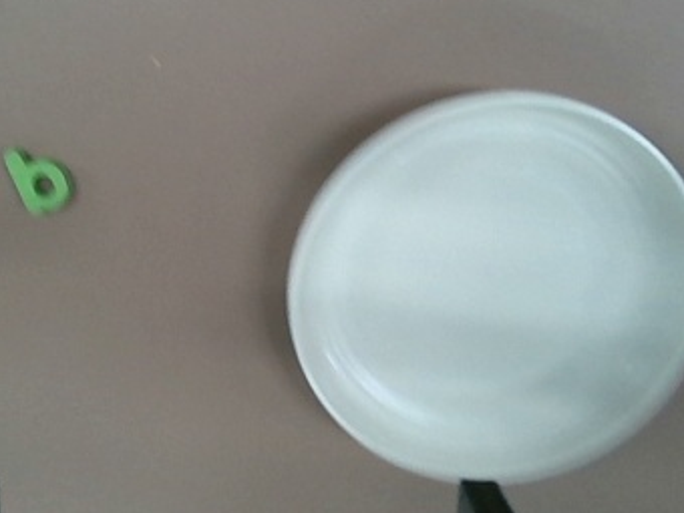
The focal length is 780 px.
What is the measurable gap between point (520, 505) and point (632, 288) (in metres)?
0.14

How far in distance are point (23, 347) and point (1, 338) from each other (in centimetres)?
1.2

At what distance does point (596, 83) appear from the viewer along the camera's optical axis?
36.5 centimetres

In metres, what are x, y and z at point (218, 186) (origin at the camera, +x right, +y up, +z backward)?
(-0.060, 0.034, -0.373)

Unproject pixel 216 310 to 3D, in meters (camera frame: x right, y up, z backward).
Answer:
(-0.065, -0.027, -0.397)

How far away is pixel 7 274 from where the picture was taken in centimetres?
38.3

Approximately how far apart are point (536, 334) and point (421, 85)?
5.53 inches

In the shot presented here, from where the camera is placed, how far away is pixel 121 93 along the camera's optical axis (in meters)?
0.35

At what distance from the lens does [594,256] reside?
39.0 centimetres

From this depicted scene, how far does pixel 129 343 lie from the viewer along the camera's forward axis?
40.1 cm

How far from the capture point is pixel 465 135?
0.36 metres

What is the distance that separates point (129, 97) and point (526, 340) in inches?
9.08

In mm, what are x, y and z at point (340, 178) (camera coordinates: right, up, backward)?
(-1, 36, -351)

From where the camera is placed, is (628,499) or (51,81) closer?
(51,81)

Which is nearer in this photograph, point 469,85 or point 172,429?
point 469,85

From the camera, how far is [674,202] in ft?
1.20

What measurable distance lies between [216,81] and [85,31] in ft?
0.21

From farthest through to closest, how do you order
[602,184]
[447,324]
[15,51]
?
1. [447,324]
2. [602,184]
3. [15,51]

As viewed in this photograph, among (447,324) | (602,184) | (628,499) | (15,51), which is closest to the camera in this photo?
(15,51)

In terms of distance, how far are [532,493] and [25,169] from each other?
31.8cm

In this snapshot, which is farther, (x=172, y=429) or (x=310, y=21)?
(x=172, y=429)

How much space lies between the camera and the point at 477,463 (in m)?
0.41

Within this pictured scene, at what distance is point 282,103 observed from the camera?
361 millimetres
